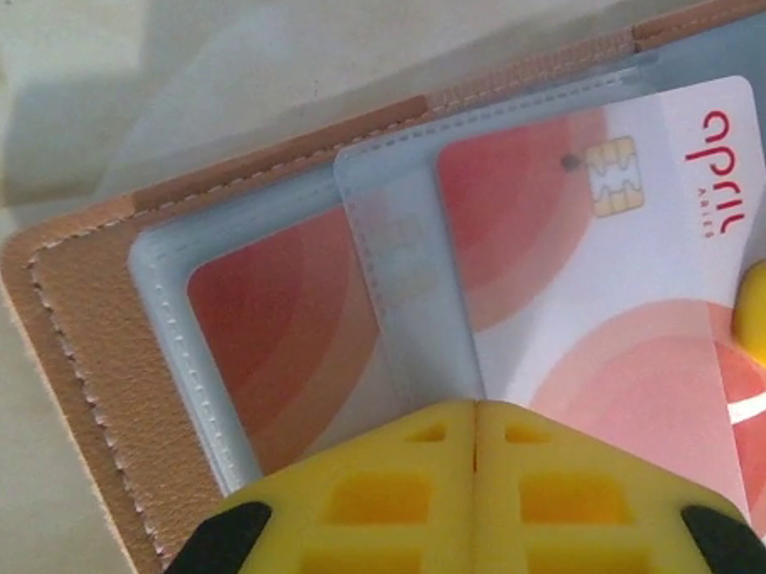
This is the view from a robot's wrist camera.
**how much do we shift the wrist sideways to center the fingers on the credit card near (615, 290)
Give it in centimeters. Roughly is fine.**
2 centimeters to the right

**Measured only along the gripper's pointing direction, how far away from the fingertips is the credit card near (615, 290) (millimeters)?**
15 millimeters

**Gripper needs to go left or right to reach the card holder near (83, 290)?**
Left

